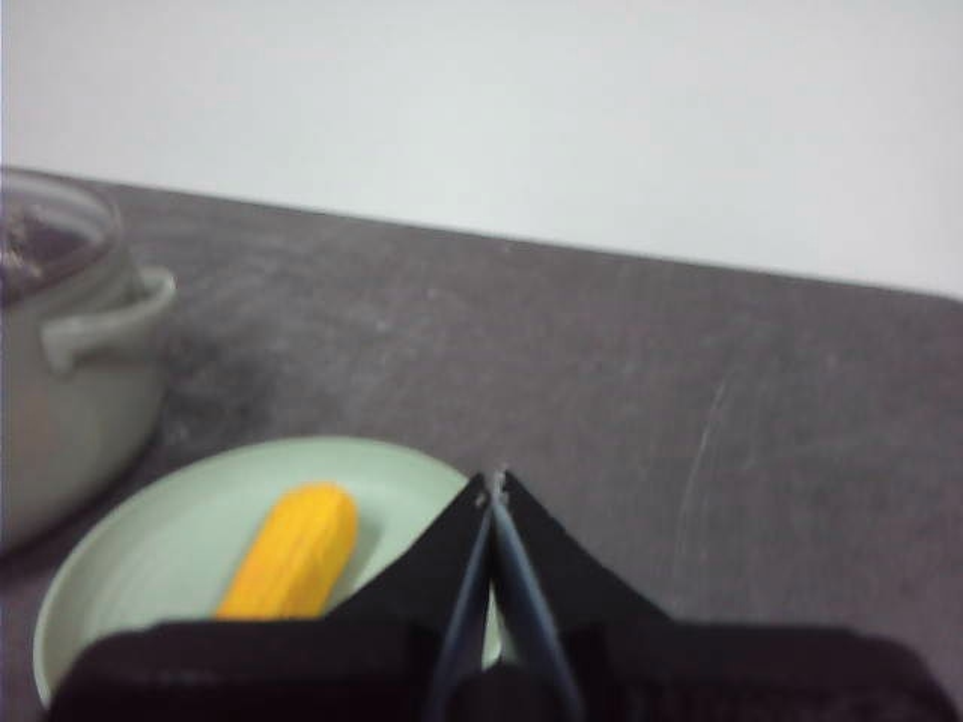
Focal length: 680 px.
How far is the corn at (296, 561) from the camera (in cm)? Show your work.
Real span ≈ 4.2 cm
Opposite edges: (254, 539), (335, 583)
Span in the image = sqrt((335 - 254)^2 + (583 - 539)^2) = 92 px
Distance from the camera = focal length * real span / span in the image = 680 * 4.2 / 92 = 31.0 cm
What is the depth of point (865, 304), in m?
0.685
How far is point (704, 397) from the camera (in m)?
0.509
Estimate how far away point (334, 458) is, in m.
0.389
